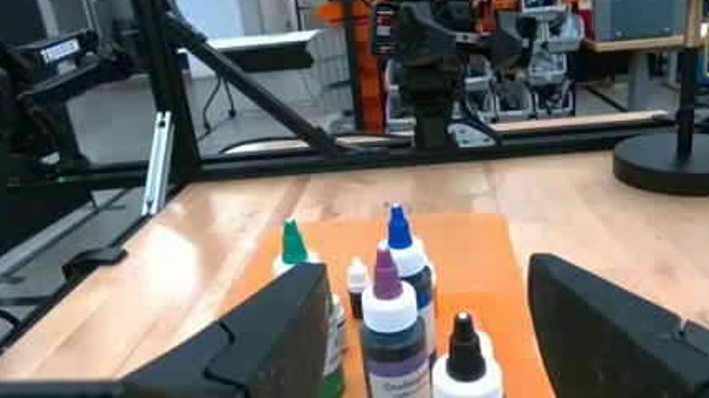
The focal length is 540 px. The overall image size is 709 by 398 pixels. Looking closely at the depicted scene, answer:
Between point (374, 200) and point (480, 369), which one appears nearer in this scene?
point (480, 369)

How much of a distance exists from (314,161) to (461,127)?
0.728 feet

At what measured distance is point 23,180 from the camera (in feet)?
2.827

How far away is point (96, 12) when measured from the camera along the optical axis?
4122 millimetres

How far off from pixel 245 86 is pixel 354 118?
6.980ft

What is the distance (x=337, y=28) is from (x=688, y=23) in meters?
2.421

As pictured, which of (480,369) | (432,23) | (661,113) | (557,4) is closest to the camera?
(480,369)

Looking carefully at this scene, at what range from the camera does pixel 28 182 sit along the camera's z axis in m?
0.867

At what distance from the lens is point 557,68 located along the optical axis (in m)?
2.209

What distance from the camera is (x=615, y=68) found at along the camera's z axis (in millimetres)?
2328

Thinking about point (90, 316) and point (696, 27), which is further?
point (696, 27)

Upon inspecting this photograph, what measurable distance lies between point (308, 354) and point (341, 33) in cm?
287.4

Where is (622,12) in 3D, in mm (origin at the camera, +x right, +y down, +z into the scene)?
(1085, -756, 2070)

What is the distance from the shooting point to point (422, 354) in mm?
270

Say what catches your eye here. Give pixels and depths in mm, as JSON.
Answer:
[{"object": "bottles", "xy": [394, 329], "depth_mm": 260}]

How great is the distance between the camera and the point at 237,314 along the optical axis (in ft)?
0.253

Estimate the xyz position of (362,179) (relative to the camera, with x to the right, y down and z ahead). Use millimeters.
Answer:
(12, -27, 727)

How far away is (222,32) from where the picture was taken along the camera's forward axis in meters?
5.041
